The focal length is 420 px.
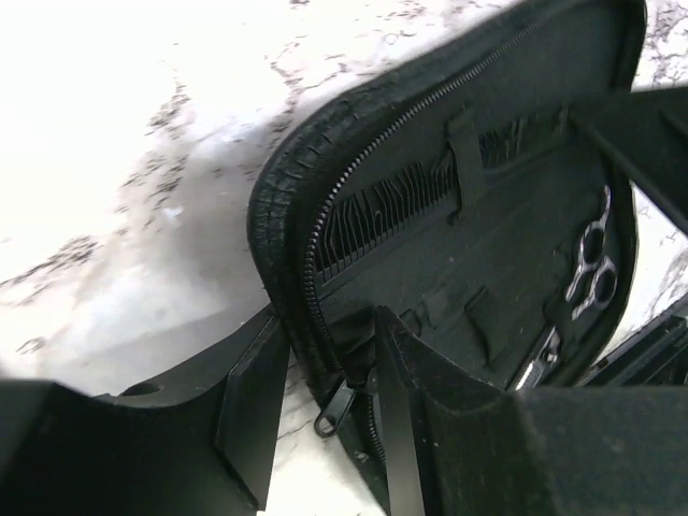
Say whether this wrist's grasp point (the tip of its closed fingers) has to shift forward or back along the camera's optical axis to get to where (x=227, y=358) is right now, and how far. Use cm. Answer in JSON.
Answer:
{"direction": "back", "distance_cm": 5.6}

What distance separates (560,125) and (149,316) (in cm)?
19.7

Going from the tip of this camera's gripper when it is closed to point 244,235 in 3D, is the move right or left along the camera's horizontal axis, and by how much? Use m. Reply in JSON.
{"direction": "left", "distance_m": 0.028}

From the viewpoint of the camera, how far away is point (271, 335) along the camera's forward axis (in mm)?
114

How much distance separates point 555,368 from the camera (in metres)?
0.241

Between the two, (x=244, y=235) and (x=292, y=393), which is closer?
(x=244, y=235)

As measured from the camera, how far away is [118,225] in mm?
119

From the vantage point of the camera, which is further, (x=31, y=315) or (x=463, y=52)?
(x=463, y=52)

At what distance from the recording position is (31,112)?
10.4cm

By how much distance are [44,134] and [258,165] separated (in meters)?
0.057

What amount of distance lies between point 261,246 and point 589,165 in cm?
18.9

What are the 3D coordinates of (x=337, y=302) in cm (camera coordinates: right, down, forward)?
(-0.3, 1.4, 14.9)

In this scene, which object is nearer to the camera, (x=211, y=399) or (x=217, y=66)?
(x=211, y=399)

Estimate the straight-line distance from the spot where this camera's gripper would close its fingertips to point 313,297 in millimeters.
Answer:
17

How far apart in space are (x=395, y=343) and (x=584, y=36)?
0.181m

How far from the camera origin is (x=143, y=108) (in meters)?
0.117

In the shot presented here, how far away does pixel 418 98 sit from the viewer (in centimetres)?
14.4

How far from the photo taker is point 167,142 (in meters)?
0.122

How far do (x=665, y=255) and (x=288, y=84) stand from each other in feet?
1.027

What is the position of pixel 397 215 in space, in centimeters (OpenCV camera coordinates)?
(1.9, -1.8, 15.7)

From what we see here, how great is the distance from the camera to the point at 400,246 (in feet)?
0.530

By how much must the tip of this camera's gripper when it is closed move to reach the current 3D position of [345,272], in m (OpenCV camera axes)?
(0.006, -0.015, 0.000)

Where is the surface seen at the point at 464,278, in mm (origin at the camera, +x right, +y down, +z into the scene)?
(53, 7, 187)

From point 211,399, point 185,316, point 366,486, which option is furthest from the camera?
point 366,486

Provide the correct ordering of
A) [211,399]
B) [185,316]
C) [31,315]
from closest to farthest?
[211,399] < [31,315] < [185,316]

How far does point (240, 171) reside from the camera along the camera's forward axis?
5.29 inches

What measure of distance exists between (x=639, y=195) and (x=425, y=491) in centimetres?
28.6
